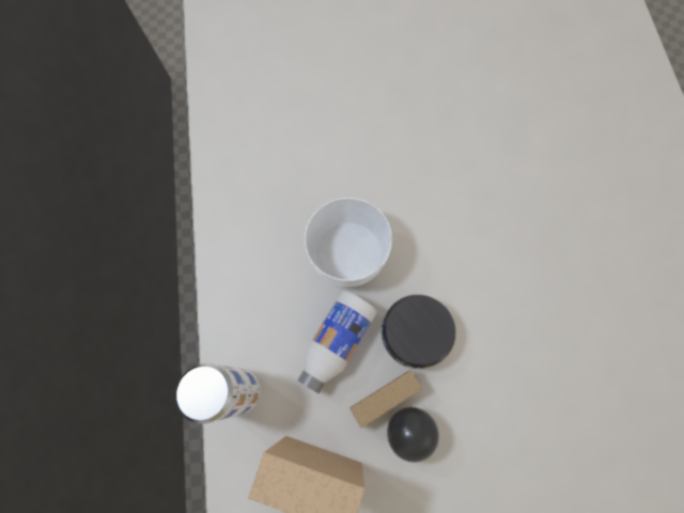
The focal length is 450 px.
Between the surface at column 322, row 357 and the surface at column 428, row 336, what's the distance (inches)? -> Approx. 5 inches
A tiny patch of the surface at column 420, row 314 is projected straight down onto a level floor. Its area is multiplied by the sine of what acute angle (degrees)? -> Approx. 90°
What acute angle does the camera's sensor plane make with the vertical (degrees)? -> Approx. 74°
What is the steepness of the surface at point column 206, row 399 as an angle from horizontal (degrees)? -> Approx. 0°
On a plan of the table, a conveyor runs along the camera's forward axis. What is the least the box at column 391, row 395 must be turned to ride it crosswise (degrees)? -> Approx. 31°
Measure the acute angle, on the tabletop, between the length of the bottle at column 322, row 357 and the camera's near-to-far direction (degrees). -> Approx. 36°
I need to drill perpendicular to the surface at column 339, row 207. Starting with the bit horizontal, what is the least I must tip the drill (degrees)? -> Approx. 4°
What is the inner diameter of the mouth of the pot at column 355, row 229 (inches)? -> Approx. 4 inches
